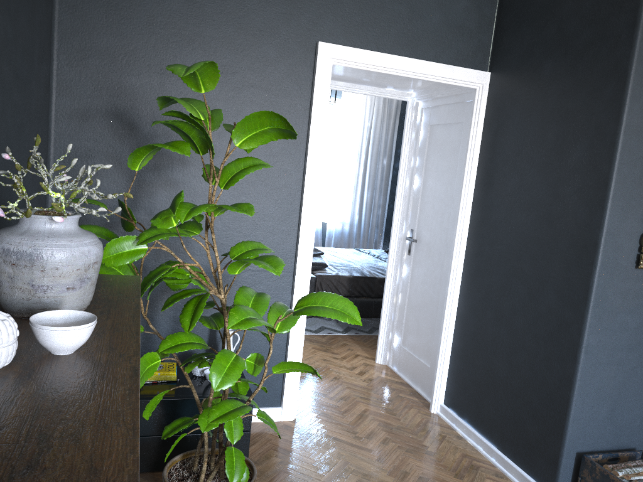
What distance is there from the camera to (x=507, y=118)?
3.31 meters

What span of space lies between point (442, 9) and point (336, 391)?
8.64ft

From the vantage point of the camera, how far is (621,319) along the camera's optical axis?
2.71 metres

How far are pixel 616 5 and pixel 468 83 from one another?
3.30ft

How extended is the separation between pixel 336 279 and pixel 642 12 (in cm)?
353

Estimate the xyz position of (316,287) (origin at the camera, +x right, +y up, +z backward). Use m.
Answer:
(-0.05, -0.37, -5.40)

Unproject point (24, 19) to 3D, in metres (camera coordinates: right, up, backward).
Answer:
(-1.14, 0.88, -2.13)

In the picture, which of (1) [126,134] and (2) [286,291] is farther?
(2) [286,291]

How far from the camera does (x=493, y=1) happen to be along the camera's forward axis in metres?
3.46

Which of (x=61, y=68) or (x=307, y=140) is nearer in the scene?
(x=61, y=68)

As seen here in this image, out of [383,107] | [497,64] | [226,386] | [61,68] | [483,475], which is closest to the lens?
[226,386]

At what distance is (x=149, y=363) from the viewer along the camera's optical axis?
212 centimetres

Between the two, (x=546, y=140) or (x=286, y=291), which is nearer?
(x=546, y=140)

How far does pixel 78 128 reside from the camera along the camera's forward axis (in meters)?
2.87

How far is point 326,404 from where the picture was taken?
3777mm

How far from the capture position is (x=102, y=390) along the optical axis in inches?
36.4

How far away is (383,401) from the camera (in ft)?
12.9

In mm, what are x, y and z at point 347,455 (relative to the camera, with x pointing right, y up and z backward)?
(146, -1156, -3122)

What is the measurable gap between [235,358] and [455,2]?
2578 millimetres

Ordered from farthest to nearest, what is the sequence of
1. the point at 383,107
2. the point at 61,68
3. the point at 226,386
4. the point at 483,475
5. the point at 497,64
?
the point at 383,107, the point at 497,64, the point at 483,475, the point at 61,68, the point at 226,386

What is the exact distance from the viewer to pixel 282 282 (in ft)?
11.0

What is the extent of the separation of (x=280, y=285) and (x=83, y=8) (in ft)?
5.90

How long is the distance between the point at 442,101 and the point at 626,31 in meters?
1.61
